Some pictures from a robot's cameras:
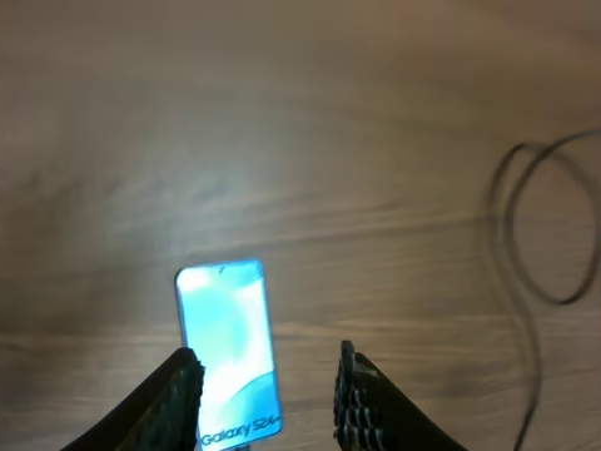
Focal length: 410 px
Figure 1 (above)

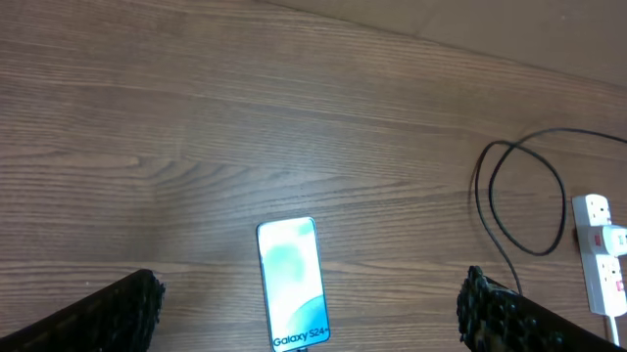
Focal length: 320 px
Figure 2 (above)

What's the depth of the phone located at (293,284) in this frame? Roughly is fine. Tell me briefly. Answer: The phone located at (293,284) sits about 403 mm away.
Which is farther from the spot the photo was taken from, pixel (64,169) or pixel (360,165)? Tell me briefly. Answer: The more distant is pixel (360,165).
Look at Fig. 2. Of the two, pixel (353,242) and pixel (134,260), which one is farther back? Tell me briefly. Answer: Pixel (353,242) is the farther one.
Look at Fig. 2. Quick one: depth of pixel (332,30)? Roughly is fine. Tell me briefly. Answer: Its depth is about 504 mm.
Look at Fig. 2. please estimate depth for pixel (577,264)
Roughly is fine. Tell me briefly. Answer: Around 565 mm.
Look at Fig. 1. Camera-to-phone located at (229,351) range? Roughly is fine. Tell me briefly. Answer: Looks like 346 mm.
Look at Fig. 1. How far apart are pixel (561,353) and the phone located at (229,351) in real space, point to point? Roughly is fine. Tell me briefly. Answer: approx 436 mm
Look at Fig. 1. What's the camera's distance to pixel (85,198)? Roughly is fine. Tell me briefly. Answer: Somewhere near 310 mm.
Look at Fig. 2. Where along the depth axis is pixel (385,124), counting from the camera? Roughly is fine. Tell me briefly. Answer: Looks like 499 mm.
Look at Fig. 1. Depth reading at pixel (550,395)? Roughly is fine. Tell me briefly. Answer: Its depth is about 521 mm.
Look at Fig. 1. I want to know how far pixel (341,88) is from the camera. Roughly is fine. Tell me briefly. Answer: Its depth is about 411 mm.
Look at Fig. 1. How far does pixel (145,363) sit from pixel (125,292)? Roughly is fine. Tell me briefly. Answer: Just about 61 mm.
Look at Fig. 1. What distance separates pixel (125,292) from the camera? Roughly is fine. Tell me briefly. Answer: I'd estimate 319 mm.
